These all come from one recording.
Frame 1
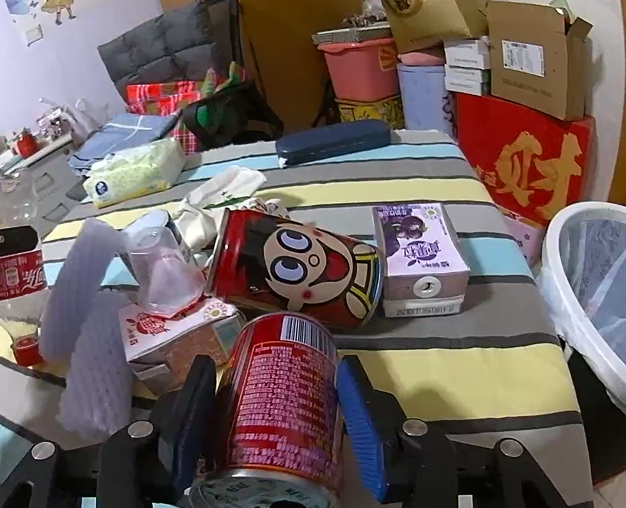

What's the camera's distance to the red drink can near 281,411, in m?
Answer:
0.087 metres.
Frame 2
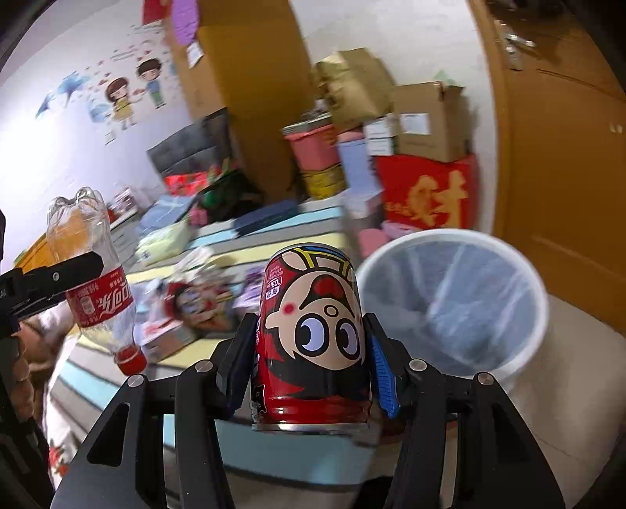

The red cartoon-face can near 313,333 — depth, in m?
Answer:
0.078 metres.
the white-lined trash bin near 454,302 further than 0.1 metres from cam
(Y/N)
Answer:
Y.
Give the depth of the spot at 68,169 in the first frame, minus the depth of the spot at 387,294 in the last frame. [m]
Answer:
0.626 metres.
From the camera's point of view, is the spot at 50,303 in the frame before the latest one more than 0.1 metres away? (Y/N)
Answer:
Y.
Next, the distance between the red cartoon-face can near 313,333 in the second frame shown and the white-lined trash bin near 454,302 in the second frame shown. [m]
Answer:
0.346 metres.
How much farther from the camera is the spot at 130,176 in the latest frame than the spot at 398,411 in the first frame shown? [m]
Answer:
1.191 metres.
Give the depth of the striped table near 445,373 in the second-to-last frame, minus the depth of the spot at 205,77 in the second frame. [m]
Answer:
-0.694 metres.
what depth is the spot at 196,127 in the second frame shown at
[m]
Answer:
0.781 metres.
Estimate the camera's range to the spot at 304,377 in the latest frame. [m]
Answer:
0.071 metres.
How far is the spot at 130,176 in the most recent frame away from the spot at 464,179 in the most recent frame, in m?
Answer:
1.881 metres.
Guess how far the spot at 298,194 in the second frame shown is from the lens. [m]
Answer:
1.260 metres.
